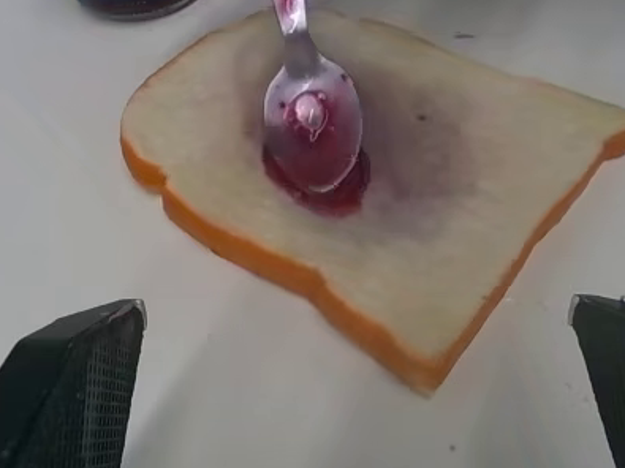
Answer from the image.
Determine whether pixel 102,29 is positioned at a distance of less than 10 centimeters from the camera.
no
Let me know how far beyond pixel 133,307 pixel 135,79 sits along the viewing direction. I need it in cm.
13.8
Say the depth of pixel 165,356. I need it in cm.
16.0
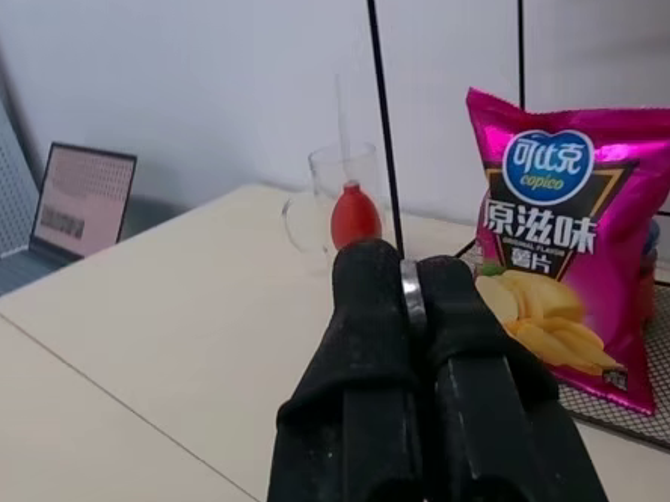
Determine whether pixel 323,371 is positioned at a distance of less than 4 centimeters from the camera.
no
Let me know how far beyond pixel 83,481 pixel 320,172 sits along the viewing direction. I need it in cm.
16.5
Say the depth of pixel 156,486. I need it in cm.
39.2
